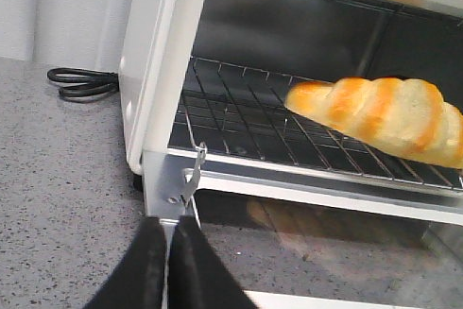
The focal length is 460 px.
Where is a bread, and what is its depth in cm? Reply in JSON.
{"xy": [402, 117], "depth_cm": 32.6}
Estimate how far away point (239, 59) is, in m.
0.525
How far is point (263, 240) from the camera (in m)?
0.335
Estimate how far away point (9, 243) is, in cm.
28.0
